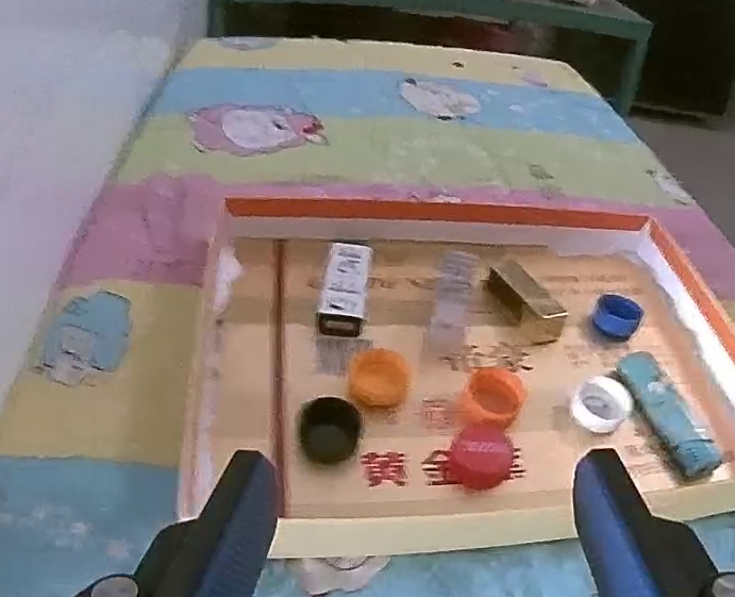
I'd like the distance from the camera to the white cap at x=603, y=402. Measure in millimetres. 325 mm.
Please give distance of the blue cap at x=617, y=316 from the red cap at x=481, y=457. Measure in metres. 0.139 m.
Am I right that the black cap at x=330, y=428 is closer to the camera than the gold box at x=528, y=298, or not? Yep.
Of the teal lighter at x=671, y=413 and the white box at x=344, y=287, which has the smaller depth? The teal lighter.
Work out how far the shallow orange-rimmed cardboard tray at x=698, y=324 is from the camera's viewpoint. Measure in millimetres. 378 mm.
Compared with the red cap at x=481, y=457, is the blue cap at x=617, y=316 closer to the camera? Nope.
